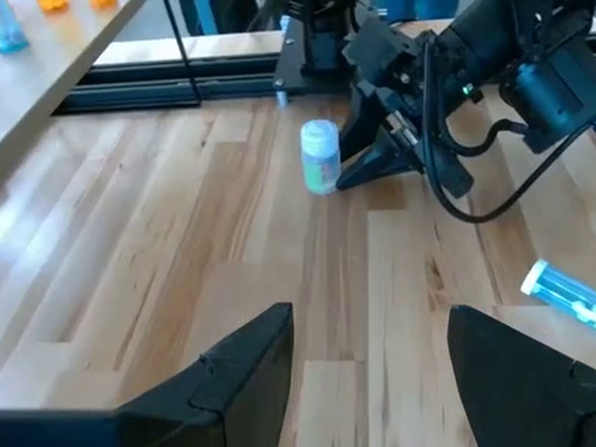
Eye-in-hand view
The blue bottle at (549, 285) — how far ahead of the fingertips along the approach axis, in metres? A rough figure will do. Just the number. 0.18
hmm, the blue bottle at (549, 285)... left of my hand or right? right
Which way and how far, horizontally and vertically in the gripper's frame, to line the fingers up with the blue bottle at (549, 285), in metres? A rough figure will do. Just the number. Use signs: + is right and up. (0.13, -0.07)
